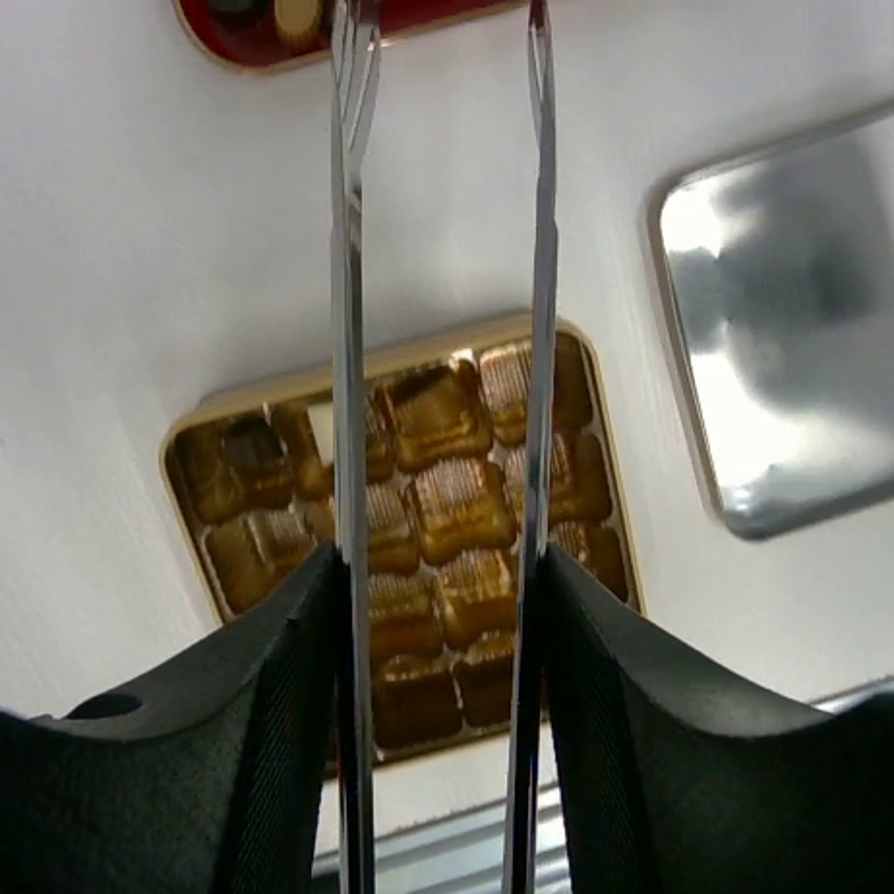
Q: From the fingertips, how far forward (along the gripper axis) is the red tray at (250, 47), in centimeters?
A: It's 24.1 cm.
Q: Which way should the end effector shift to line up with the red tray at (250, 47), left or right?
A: From what I can see, left.
